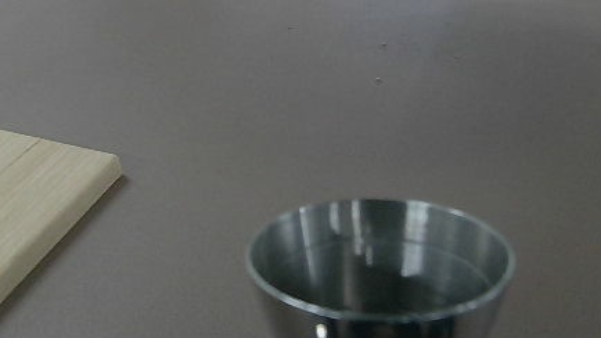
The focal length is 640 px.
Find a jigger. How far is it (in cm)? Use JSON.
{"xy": [381, 291], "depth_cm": 14.0}
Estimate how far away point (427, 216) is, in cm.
13.9
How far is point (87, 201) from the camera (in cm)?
40.7
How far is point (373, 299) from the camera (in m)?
0.140
